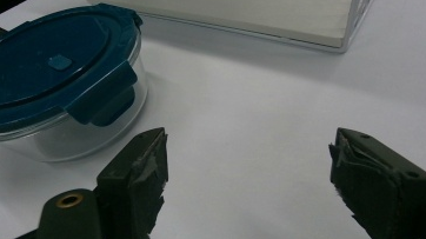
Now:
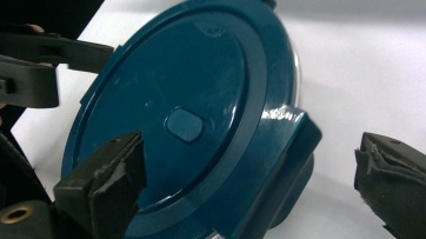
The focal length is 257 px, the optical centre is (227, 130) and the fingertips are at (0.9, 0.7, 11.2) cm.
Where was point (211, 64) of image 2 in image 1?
[88, 37]
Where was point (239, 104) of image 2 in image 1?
[97, 55]
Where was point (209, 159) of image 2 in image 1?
[68, 77]
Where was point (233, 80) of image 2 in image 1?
[98, 45]
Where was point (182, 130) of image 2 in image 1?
[58, 65]
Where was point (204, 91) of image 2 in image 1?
[79, 48]
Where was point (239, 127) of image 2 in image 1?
[93, 66]
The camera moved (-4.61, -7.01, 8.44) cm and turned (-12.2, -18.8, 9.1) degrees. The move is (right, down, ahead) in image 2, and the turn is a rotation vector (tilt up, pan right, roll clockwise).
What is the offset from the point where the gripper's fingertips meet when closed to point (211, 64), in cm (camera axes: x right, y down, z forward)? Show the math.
Match in image 1: (88, 37)
Lens distortion: small
Without the rotation = (88, 37) rotated by (12.2, 18.8, -9.1) degrees = (160, 2)
Shift in y = 2 - 64 = -62 px
Pixels from centre = 2 - 130 = -128 px
Depth = (focal length · move down - pixels from centre · move ahead) / shift = (257 · (-7.01) - (-128) · 8.44) / (-62) = (-1801.57 - (-1080.32)) / (-62) = -721.25 / (-62) = 11.6 cm
Right of the camera = (x - centre x) · depth / focal length = (211 - 227) · 11.6 / 257 = -0.7 cm
Down from the camera = (y - centre y) · depth / focal length = (64 - 130) · 11.6 / 257 = -3.0 cm
Offset = (right, down, depth) - fingertips = (-0.7, -3.0, 11.6) - (0.9, 0.7, 11.2) = (-1.6, -3.7, 0.4) cm
Is that point where the fingertips would close? no
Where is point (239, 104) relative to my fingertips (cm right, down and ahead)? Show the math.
Match in image 1: (97, 55)
Lens distortion: small
Without the rotation = (97, 55) rotated by (12.2, 18.8, -9.1) degrees = (171, 18)
Shift in y = 18 - 104 = -86 px
Pixels from centre = 18 - 130 = -112 px
Depth = (focal length · move down - pixels from centre · move ahead) / shift = (257 · (-7.01) - (-112) · 8.44) / (-86) = (-1801.57 - (-945.28)) / (-86) = -856.29 / (-86) = 10.0 cm
Right of the camera = (x - centre x) · depth / focal length = (239 - 227) · 10.0 / 257 = 0.5 cm
Down from the camera = (y - centre y) · depth / focal length = (104 - 130) · 10.0 / 257 = -1.0 cm
Offset = (right, down, depth) - fingertips = (0.5, -1.0, 10.0) - (0.9, 0.7, 11.2) = (-0.4, -1.7, -1.2) cm
Is that point where the fingertips would close? no
